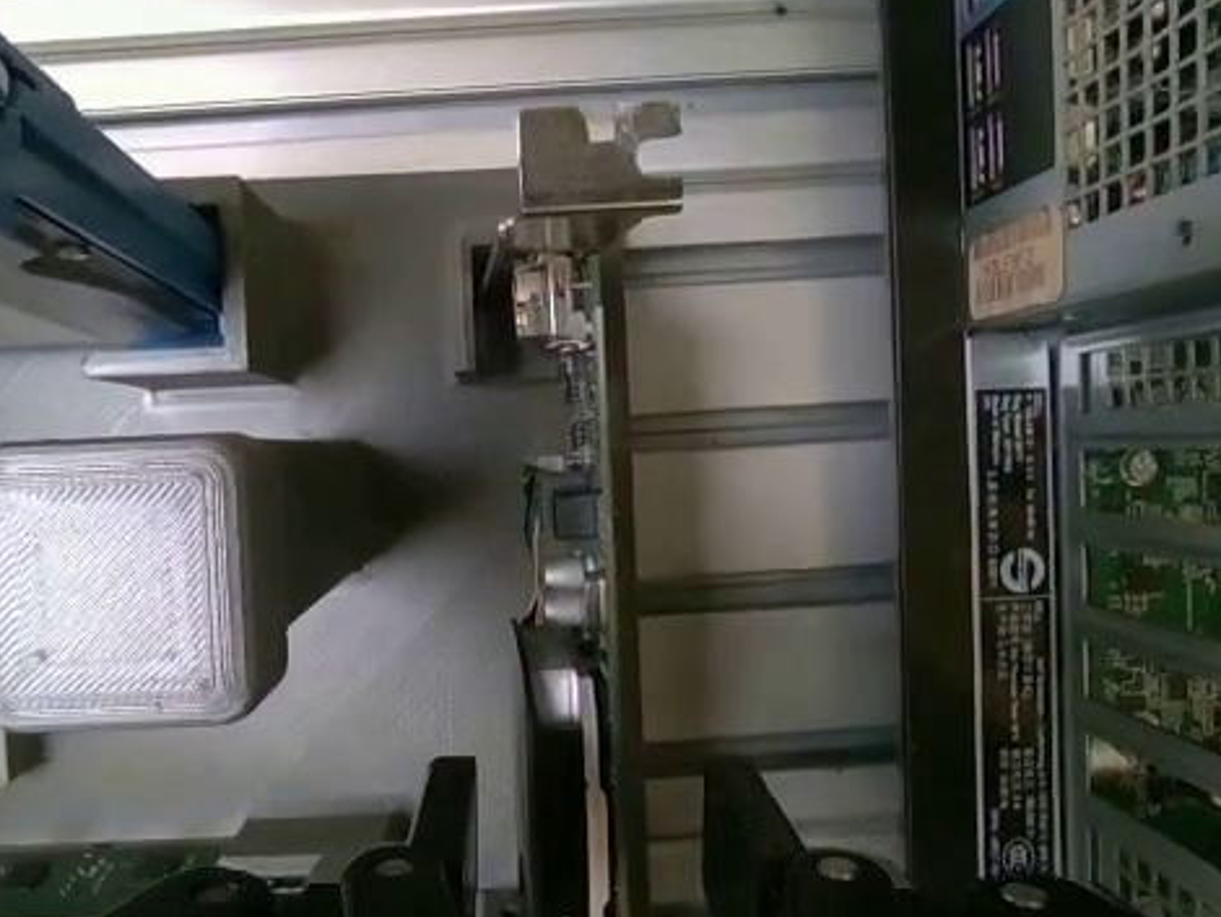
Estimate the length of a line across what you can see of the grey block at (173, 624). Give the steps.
True size: about 2.8 cm
Edges: (167, 438), (177, 726)
Size in pixels = sqrt((177 - 167)^2 + (726 - 438)^2) = 288 px
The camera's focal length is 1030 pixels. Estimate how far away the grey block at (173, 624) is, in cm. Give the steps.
Depth = focal length * true size / size in pixels = 1030 * 2.8 / 288 = 10.0 cm
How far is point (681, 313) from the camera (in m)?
0.244
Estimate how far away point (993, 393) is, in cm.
22.5
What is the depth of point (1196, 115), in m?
0.148
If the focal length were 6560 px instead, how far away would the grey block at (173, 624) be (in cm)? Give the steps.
Depth = focal length * true size / size in pixels = 6560 * 2.8 / 288 = 63.8 cm
